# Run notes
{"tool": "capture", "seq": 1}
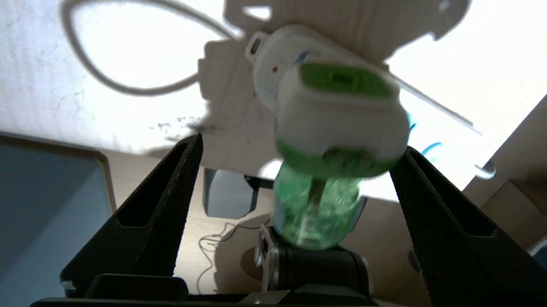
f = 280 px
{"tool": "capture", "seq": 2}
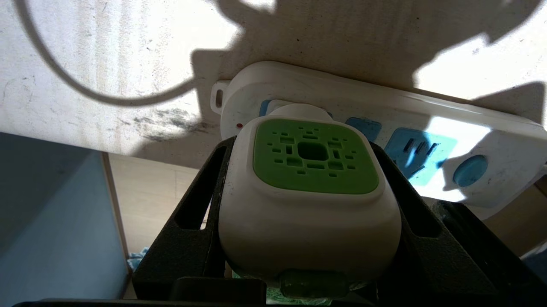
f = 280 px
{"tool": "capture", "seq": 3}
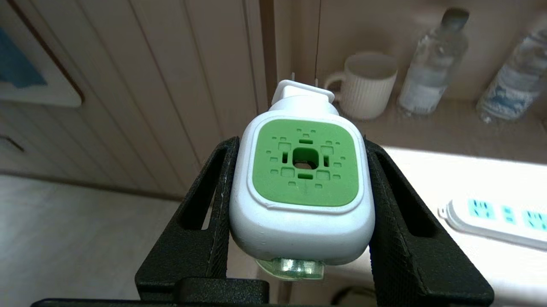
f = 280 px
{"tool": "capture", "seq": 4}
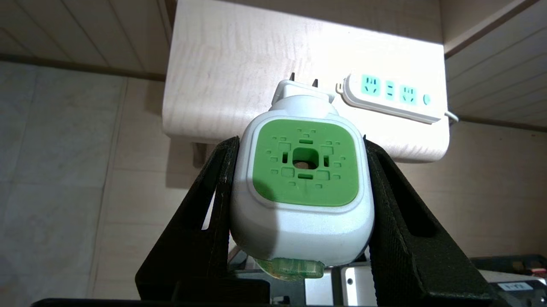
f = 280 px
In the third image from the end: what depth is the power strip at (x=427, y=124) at 13.4 cm
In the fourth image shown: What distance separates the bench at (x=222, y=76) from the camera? 41.1 cm
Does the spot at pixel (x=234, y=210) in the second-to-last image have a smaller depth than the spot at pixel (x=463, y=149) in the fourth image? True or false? true
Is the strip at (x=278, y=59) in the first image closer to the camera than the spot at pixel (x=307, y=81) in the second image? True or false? false
